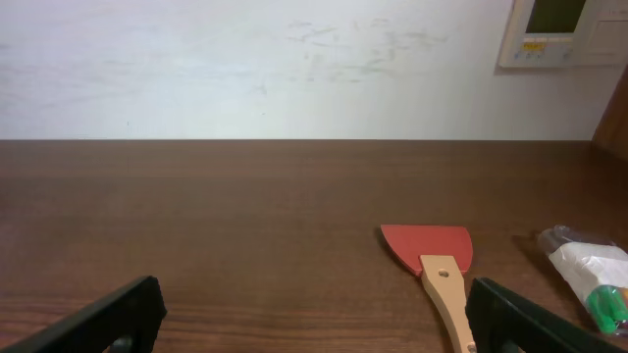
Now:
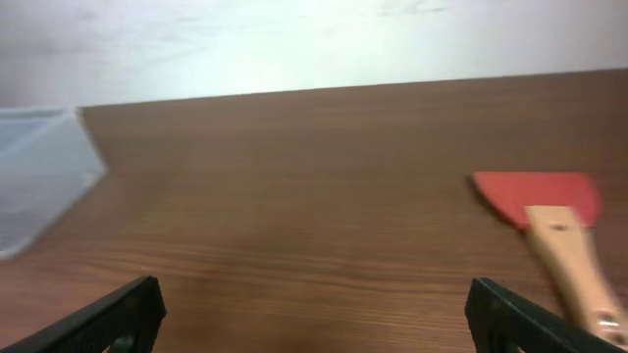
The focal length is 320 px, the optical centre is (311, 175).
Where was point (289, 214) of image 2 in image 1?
[211, 264]
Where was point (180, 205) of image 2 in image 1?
[89, 256]
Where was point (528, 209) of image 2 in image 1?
[423, 258]
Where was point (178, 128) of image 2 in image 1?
[94, 171]
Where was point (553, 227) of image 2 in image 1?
[441, 274]
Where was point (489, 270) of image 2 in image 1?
[391, 314]
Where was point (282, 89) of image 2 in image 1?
[211, 138]
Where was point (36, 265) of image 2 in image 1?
out of view
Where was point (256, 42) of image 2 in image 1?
[188, 92]
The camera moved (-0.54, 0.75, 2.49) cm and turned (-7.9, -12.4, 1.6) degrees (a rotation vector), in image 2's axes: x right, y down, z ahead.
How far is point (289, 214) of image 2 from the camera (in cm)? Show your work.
In image 1: (211, 264)
Lens distortion: small
With the camera's turn undone = (211, 264) rotated by (7.9, 12.4, -1.6) degrees = (287, 217)
Shift in y = 217 - 214 = 3 px, too small to triangulate
Estimated depth ≈ 33.2 cm
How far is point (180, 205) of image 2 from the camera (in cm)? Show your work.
In image 1: (89, 256)
Lens distortion: small
With the camera's turn undone = (89, 256) rotated by (7.9, 12.4, -1.6) degrees = (185, 208)
Shift in x = 185 - 180 = 5 px, too small to triangulate
Estimated depth ≈ 36.9 cm
